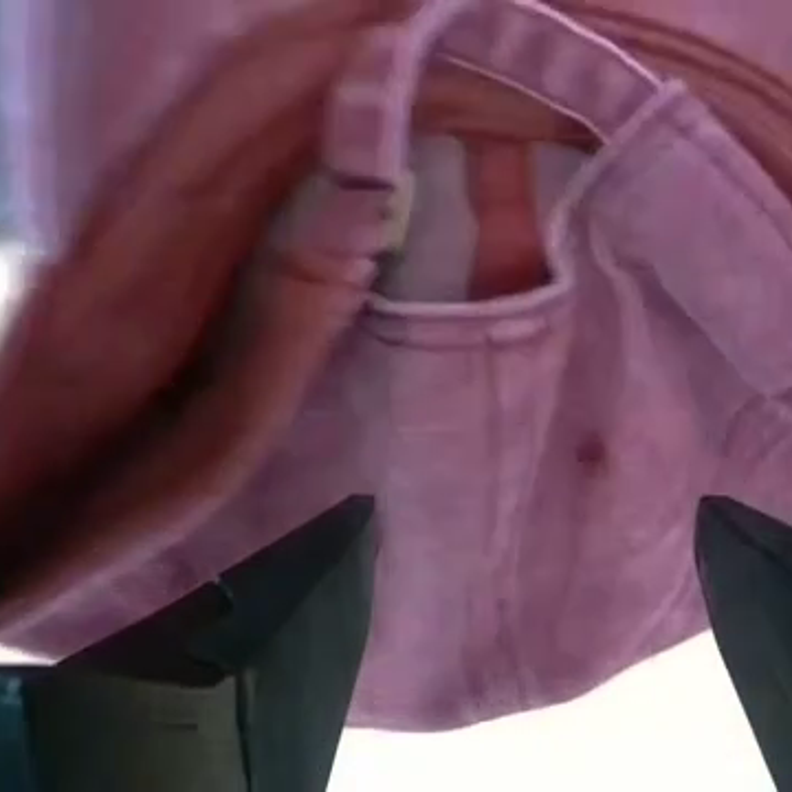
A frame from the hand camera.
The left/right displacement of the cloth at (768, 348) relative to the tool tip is 5 cm right.
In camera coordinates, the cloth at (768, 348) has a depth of 14 cm.
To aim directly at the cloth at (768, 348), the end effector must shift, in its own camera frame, up.
